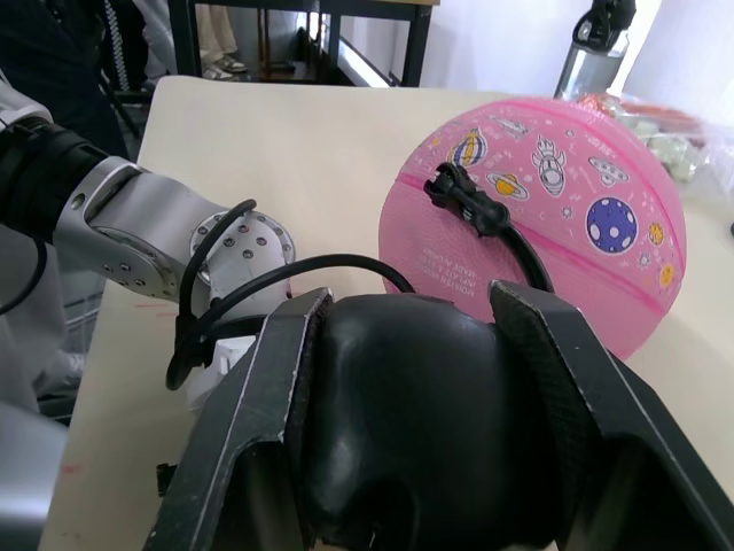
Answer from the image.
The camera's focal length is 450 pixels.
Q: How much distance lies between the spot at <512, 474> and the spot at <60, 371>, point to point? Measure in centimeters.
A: 114.5cm
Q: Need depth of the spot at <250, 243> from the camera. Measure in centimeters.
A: 23.8cm
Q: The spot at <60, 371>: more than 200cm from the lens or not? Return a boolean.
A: False
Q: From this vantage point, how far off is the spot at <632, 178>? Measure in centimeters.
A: 20.6cm
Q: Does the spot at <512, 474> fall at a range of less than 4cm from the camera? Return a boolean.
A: False
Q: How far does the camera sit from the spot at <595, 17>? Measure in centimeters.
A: 67.2cm
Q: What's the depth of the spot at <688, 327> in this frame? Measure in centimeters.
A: 35.7cm
